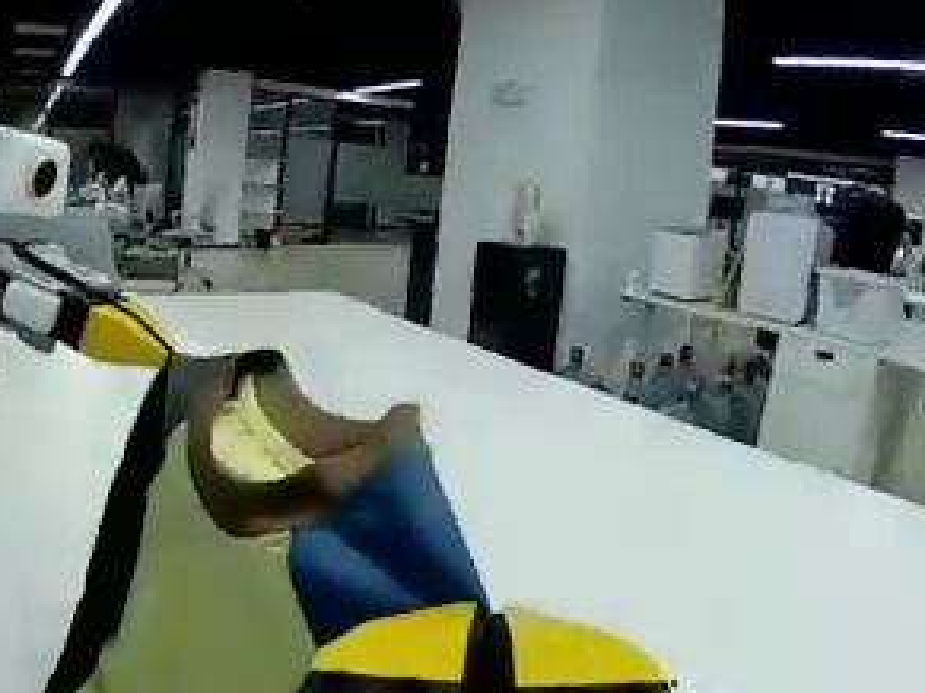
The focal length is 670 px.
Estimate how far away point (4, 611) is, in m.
0.404
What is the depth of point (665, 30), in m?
3.055
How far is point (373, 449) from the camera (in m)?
0.158
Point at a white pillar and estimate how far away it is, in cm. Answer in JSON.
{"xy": [592, 27], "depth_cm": 279.6}
